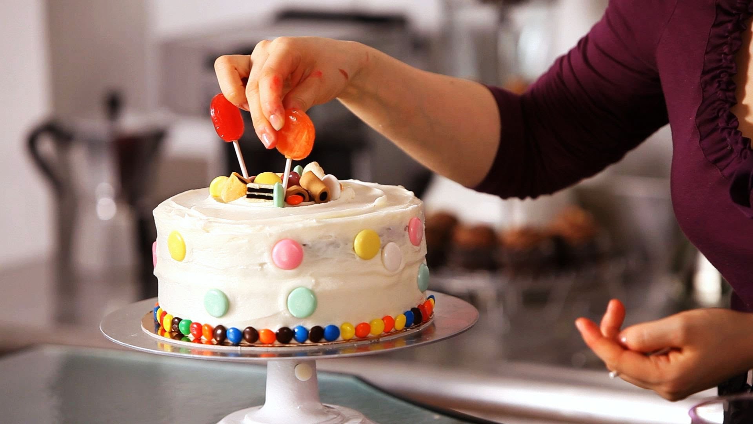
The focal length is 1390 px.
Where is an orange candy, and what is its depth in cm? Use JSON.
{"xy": [296, 135], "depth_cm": 110.3}
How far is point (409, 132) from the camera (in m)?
1.247
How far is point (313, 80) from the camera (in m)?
1.138
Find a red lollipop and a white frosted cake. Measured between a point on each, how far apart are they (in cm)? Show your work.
Red lollipop: at (228, 125), depth ≈ 117.2 cm
White frosted cake: at (291, 266), depth ≈ 110.0 cm
Difference in the image plane ≈ 13.0 cm
Depth difference = 117.2 - 110.0 = 7.2 cm
Straight-line distance = √(difference in the image plane² + depth difference²) = √(13.0² + 7.2²) = 14.9 cm
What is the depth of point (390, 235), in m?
1.142
